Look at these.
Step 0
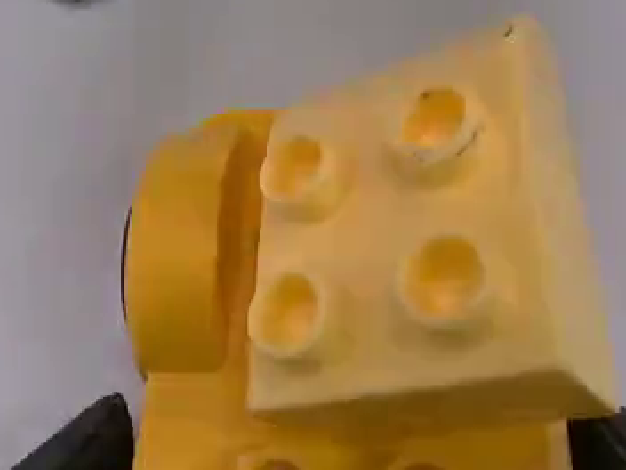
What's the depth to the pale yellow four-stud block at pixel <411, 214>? 3 inches
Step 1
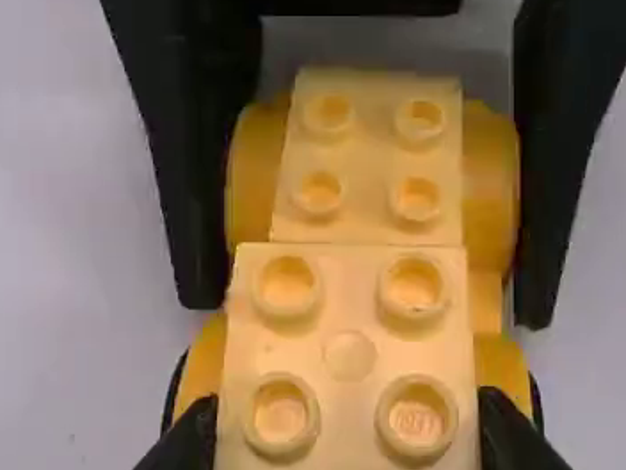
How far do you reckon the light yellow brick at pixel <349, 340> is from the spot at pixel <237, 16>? 4 inches
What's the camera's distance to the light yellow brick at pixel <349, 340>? 4 inches
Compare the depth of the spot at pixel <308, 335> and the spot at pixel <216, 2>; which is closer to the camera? the spot at pixel <308, 335>
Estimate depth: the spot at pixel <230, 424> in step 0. 3 inches
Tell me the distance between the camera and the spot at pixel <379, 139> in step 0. 3 inches
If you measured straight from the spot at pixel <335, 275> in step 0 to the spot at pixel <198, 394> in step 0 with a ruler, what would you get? 1 inch
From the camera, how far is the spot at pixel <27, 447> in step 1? 6 inches
